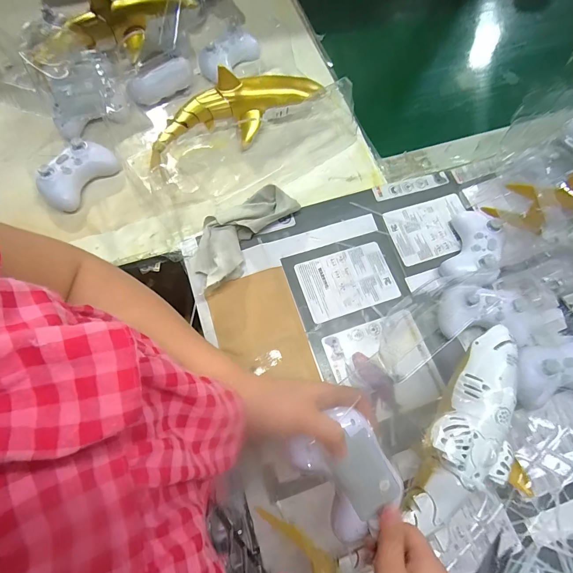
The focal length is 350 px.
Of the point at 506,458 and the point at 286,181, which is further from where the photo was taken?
the point at 286,181

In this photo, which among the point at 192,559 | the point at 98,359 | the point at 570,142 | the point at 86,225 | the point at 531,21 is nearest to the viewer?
the point at 98,359

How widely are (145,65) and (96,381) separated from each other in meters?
0.569

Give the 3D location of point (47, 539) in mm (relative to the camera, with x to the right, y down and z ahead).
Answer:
(-85, 90, 123)

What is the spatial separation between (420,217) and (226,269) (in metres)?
0.306

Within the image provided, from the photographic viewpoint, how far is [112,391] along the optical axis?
130 millimetres

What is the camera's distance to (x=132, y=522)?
0.150 meters

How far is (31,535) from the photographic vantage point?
0.122 meters

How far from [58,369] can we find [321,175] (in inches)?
18.83

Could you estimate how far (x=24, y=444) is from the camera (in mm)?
117

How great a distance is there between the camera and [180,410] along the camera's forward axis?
0.216 m

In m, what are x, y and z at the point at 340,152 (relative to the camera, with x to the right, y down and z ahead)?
(0.087, -0.214, 0.551)

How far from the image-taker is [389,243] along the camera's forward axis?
0.513 meters

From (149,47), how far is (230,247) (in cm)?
34.1

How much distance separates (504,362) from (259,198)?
360 millimetres

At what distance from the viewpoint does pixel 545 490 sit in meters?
0.396

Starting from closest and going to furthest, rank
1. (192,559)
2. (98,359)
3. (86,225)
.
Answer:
(98,359) → (192,559) → (86,225)

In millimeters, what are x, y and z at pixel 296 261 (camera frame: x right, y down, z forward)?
(15, -36, 492)

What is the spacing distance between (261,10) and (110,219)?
1.699 ft

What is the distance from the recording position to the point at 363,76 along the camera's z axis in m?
0.883

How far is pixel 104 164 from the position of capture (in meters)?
0.517

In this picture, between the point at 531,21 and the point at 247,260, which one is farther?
the point at 531,21

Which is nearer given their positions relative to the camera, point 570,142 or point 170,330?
point 170,330
